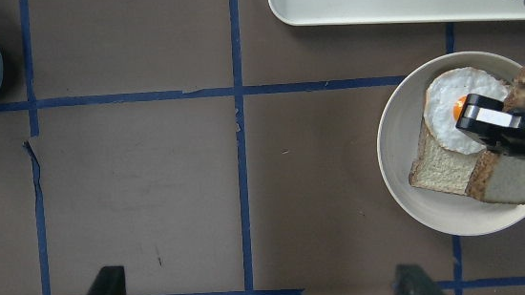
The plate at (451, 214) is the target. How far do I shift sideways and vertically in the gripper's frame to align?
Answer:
right by 24.1 cm, down by 8.7 cm
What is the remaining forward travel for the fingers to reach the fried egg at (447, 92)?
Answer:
about 32.1 cm
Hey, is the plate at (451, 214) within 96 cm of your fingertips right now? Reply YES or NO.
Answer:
YES
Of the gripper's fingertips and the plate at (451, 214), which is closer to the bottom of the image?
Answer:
the gripper's fingertips
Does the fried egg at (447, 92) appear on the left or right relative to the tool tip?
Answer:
right
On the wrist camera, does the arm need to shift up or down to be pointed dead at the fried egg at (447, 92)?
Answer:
up
